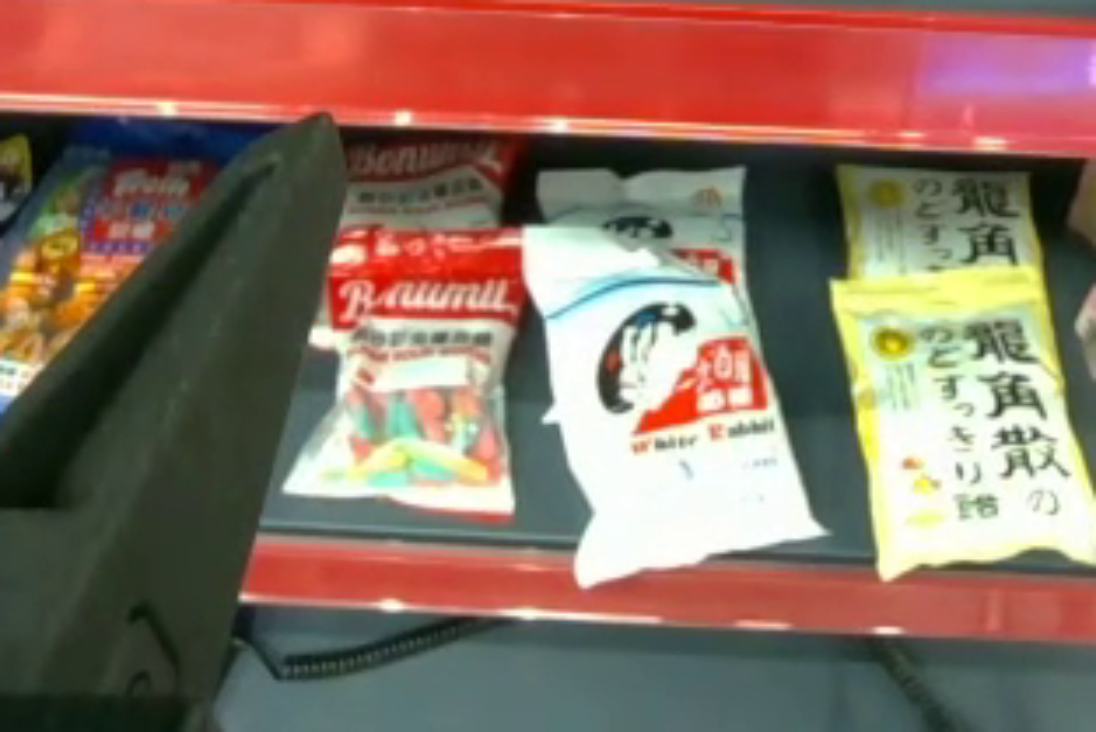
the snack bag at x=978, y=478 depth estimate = 59.4 cm.
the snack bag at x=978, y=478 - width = 11.2 cm.
